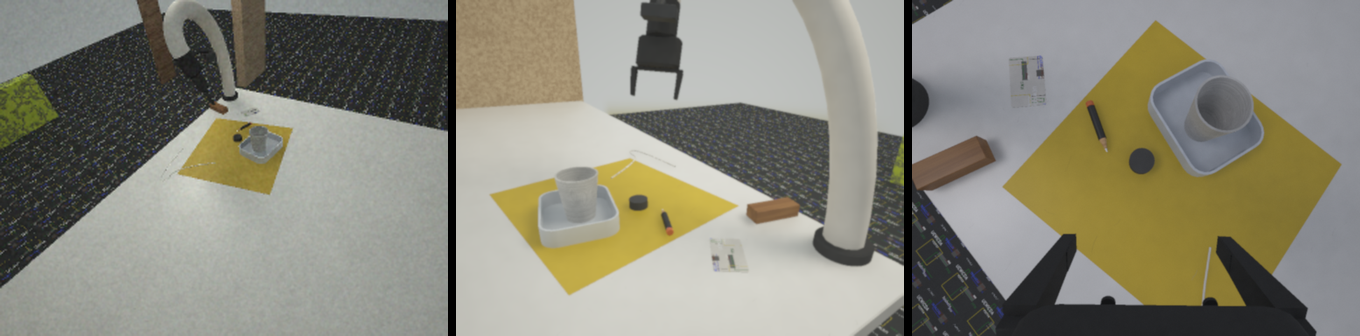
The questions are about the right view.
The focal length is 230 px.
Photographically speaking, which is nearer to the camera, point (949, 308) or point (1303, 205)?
point (1303, 205)

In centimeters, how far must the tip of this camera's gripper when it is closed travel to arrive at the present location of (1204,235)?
24.5

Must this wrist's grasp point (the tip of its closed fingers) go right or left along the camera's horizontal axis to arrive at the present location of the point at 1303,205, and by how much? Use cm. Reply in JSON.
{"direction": "right", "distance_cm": 26.8}

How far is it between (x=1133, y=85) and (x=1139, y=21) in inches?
4.79

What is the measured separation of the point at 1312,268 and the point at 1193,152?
0.261 m

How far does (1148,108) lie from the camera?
374mm

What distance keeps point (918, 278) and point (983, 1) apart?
3.838ft

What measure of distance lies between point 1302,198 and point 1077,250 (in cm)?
36.9

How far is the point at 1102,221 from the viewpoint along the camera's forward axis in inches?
13.63

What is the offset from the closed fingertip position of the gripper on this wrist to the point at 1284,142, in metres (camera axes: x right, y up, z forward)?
(0.246, 0.089, 0.248)

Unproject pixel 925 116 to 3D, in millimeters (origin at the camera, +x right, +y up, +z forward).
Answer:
(-325, 79, 350)

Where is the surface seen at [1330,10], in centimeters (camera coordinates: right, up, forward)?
(37.0, 30.0, 43.2)

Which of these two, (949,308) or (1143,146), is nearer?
(1143,146)

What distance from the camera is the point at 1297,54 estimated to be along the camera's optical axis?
41.3 centimetres

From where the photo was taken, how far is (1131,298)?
33.4 centimetres

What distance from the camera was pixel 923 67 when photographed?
361 millimetres

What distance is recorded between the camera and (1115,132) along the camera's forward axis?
36.8 cm

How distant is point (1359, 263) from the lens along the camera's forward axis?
0.366m

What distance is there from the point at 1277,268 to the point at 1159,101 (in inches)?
12.71

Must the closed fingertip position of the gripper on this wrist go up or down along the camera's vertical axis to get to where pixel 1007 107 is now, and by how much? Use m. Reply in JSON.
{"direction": "up", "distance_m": 0.142}

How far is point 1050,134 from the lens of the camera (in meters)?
0.360

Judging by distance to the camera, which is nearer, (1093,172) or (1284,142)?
(1093,172)

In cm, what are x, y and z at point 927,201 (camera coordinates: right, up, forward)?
(-93.3, -14.9, 102.1)

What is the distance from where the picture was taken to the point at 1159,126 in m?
0.366

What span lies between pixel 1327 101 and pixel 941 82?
0.649m
